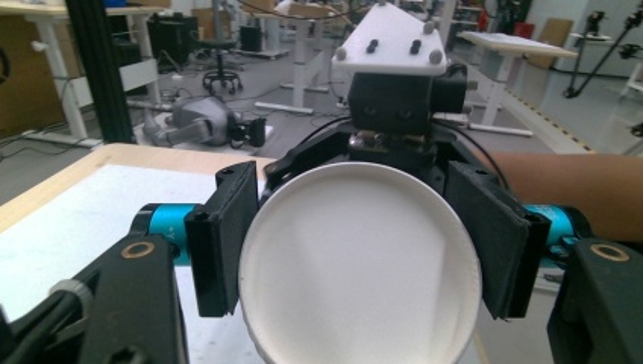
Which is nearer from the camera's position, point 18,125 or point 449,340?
point 449,340

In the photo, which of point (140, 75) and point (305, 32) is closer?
point (140, 75)

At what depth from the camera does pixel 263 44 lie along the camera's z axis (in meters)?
4.984

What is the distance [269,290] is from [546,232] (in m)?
0.067

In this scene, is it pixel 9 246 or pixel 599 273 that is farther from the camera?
pixel 9 246

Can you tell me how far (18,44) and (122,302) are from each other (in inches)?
104.89

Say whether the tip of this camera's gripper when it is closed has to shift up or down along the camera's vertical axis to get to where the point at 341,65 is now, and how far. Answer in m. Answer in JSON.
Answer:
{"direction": "up", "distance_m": 0.065}

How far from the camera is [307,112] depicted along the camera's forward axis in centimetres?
283.2

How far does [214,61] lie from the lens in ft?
13.712

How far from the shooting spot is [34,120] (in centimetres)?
207.3

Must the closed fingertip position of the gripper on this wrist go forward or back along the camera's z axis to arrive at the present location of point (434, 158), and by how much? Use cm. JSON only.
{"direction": "forward", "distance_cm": 6.9}

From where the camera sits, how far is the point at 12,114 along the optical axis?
6.498ft

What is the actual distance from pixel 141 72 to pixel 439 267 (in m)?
2.658

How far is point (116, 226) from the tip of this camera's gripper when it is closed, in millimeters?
381

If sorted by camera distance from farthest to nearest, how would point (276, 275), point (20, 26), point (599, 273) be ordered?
point (20, 26)
point (276, 275)
point (599, 273)

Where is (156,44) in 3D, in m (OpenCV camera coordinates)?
(-1.894, -1.577, 3.756)

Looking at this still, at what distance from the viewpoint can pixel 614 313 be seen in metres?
0.054

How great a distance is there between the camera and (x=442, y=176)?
7.10 inches

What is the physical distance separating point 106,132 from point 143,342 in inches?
56.33

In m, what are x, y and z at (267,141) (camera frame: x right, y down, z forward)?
(-0.375, -0.278, 2.281)

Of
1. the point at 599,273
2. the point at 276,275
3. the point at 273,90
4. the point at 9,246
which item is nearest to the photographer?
the point at 599,273

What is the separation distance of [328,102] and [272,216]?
3.151 m

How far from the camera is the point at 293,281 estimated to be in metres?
0.086

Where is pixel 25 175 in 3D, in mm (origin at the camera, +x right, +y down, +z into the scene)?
(-1500, -34, 1650)

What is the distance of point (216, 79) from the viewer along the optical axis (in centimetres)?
329.2

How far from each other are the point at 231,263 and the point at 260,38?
17.363ft

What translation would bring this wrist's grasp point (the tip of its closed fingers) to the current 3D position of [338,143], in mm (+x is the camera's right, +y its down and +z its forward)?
(1, -31, 85)
